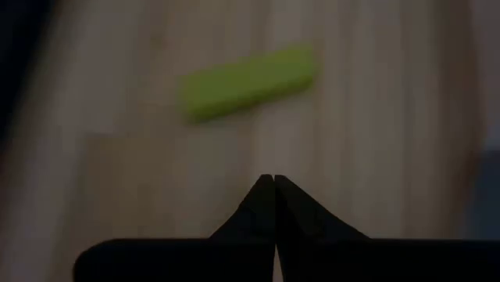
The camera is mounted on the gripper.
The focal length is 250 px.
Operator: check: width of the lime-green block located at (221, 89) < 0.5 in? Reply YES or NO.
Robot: NO
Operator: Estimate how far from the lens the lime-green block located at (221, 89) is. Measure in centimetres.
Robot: 13
